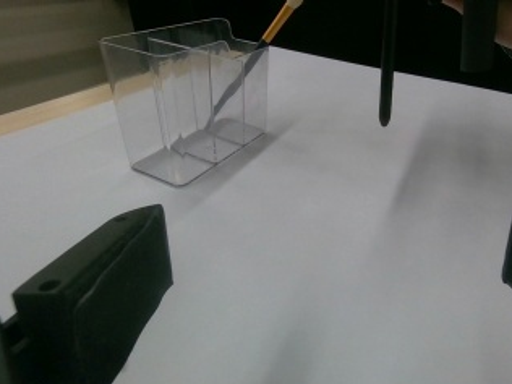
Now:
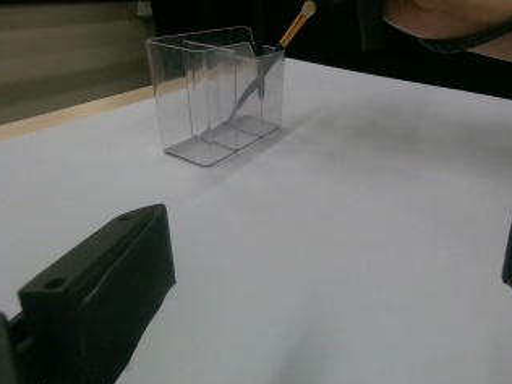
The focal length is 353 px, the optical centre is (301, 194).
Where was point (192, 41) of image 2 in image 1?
[158, 39]
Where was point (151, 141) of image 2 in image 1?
[116, 152]
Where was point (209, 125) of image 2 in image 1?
[181, 134]
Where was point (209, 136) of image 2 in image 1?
[181, 147]
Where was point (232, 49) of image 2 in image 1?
[206, 50]
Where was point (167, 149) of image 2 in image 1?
[135, 165]
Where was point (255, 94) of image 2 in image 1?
[235, 96]
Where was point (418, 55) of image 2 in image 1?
[410, 42]
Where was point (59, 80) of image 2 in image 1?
[26, 66]
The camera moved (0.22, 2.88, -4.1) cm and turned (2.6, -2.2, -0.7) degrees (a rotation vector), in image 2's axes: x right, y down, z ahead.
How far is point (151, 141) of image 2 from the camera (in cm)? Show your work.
In image 1: (116, 152)
Lens distortion: small
With the camera's turn undone = (116, 152) rotated by (-2.6, 2.2, 0.7) degrees = (134, 167)
Shift in y = 167 - 141 = 26 px
Pixels from centre = 167 - 194 = -27 px
Depth = (focal length * move down - pixels from centre * move ahead) / shift = (353 * 2.88 - (-27) * (-4.1)) / 26 = (1016.64 - 110.7) / 26 = 905.94 / 26 = 34.8 cm
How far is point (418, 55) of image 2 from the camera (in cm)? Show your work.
In image 1: (410, 42)
Lens distortion: small
With the camera's turn undone = (410, 42) rotated by (-2.6, 2.2, 0.7) degrees = (425, 60)
Shift in x = 425 - 418 = 7 px, too small to triangulate
Depth ≈ 90.6 cm
